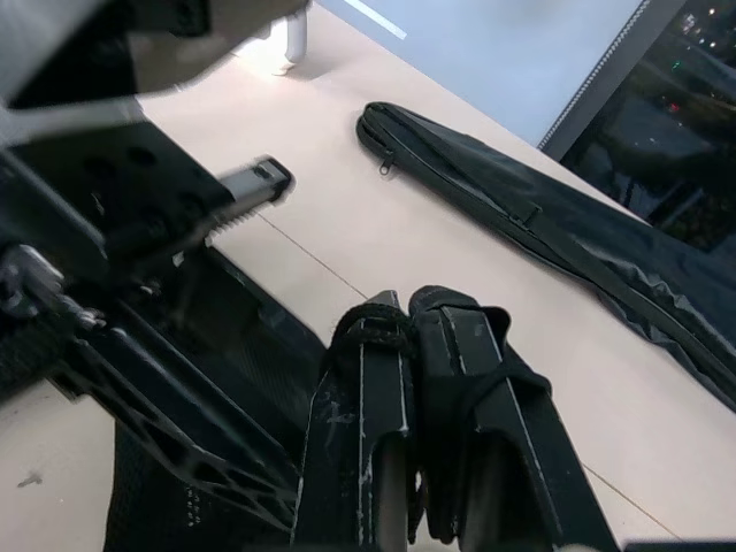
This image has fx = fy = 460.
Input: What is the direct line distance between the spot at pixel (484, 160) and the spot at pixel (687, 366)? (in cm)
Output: about 27 centimeters
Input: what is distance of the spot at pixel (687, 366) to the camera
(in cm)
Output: about 42 centimeters
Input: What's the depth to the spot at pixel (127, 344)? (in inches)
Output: about 4 inches
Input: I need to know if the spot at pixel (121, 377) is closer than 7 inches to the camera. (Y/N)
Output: Y
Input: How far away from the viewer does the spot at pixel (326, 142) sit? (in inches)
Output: about 18 inches
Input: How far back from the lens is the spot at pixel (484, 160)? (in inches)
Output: about 18 inches
